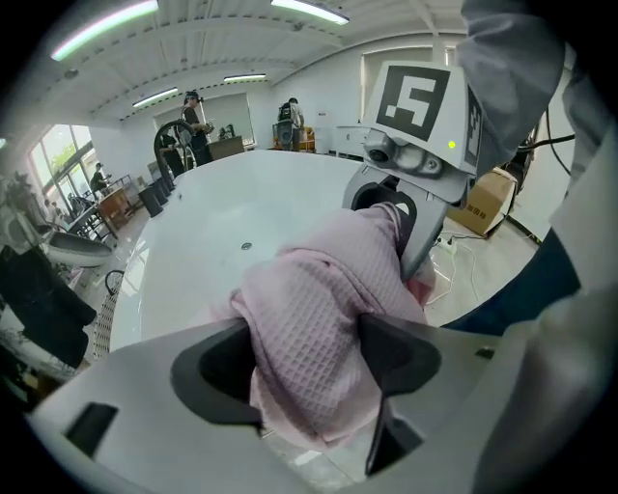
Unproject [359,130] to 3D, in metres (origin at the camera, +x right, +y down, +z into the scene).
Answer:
(1.008, -2.321, 2.380)

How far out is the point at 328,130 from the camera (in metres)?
3.377

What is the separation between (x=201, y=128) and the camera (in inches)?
55.99

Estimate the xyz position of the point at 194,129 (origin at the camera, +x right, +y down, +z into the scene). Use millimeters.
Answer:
(-1582, -1617, 1369)

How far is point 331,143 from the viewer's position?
3622 mm

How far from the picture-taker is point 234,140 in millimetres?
1612

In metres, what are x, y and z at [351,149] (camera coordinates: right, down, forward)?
(0.923, -2.112, 2.745)

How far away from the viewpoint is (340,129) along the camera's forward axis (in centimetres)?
269.0

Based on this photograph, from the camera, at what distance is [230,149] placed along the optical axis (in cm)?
164.8

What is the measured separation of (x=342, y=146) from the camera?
289.1 centimetres

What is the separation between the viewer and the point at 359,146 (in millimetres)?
2564

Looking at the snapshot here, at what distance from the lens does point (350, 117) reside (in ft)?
9.045
